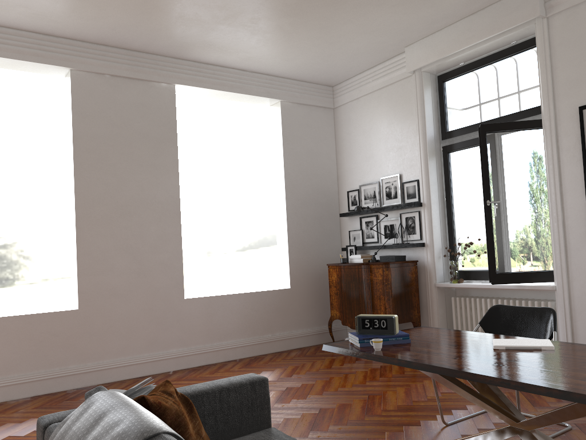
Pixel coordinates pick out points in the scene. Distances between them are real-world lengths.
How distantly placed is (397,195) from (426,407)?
330cm

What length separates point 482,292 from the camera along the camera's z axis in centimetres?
636

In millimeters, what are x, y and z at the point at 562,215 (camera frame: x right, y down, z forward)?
(2722, -161, 5129)

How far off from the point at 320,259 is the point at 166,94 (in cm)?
325

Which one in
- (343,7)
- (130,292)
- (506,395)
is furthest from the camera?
(130,292)

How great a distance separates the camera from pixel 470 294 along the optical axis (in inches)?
256

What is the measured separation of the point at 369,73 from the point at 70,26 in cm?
398

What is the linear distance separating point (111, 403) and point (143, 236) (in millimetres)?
4333

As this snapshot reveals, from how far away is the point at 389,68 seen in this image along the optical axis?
23.1 feet

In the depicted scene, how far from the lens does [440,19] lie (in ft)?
19.3

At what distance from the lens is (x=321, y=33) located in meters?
6.09

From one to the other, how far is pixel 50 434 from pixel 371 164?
19.5 ft

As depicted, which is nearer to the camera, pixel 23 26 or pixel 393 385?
pixel 393 385

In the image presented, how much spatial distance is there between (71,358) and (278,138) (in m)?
4.09

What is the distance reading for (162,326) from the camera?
6310 mm

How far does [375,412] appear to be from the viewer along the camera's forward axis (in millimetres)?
4299

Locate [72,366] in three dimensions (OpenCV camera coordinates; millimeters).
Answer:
(-2472, 1525, 5701)

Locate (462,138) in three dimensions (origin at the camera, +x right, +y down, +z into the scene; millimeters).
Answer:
(2143, -1174, 6430)

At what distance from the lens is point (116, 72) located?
20.2 ft

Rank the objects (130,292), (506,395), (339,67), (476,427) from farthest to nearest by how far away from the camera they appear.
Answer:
(339,67), (130,292), (506,395), (476,427)

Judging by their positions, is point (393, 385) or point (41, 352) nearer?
point (393, 385)

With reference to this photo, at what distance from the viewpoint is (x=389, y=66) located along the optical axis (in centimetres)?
701
